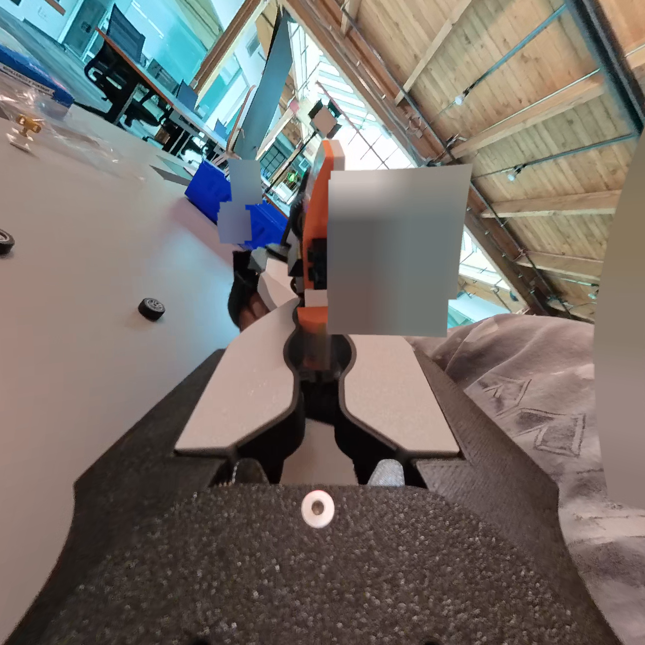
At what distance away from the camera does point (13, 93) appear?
354 mm

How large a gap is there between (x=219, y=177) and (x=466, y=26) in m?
3.92

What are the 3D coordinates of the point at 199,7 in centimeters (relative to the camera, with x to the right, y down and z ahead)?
(-203.7, -520.5, 447.7)

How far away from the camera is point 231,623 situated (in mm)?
37

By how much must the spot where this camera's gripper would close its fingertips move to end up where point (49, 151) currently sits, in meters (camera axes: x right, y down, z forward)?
(-0.346, -0.208, 0.200)

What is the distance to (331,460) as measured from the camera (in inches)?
11.96

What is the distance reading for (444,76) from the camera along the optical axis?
11.731ft

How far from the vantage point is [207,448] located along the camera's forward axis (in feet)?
0.20

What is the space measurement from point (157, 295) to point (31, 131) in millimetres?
240

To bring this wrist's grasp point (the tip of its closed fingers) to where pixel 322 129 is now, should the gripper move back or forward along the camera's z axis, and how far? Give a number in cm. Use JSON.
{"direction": "forward", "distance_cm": 269.5}

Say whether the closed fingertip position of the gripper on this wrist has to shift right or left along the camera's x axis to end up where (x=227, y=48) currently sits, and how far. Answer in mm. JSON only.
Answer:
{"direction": "left", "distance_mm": 1458}

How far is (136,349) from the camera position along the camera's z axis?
0.22 m

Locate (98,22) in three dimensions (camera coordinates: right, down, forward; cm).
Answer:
(-354.3, -473.7, 427.6)

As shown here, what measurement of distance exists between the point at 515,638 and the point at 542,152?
15.415 ft

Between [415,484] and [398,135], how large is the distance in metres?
5.68

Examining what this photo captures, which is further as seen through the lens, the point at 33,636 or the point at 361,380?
the point at 361,380

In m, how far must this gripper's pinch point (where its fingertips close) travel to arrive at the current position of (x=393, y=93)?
5.79

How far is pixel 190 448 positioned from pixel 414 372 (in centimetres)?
6.5

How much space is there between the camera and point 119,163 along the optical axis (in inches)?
19.66

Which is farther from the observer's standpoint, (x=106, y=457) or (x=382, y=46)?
(x=382, y=46)

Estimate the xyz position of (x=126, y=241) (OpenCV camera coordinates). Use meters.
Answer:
(-0.234, -0.097, 0.323)

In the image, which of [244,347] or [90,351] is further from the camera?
[90,351]

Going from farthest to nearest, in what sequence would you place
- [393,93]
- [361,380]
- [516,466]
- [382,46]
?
[393,93] → [382,46] → [361,380] → [516,466]

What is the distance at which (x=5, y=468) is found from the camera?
119mm

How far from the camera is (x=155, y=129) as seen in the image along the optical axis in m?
4.16

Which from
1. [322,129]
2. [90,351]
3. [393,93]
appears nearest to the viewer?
[90,351]

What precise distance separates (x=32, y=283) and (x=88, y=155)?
361 millimetres
